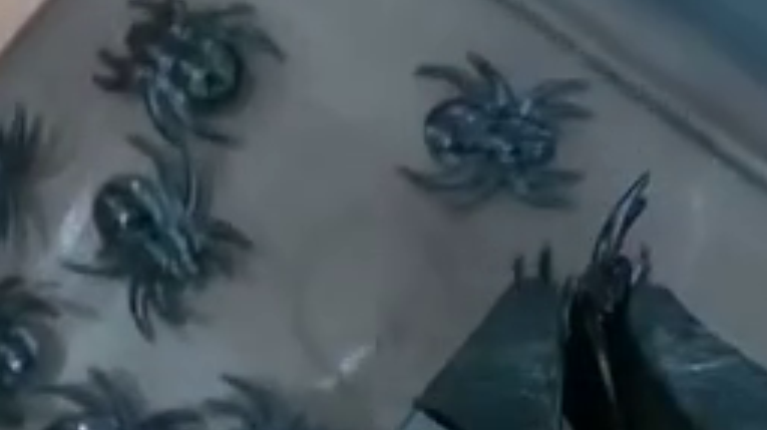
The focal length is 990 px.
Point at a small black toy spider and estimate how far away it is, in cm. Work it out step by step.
Pixel: (175, 70)
Edges: (150, 117), (219, 8)
Size in pixels = √((219 - 150)² + (117 - 8)²) = 129 px
True size ≈ 2.4 cm
Distance = focal length · true size / size in pixels = 990 · 2.4 / 129 = 18.4 cm
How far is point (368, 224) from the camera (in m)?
0.173
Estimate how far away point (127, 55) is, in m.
0.181
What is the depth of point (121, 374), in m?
0.169
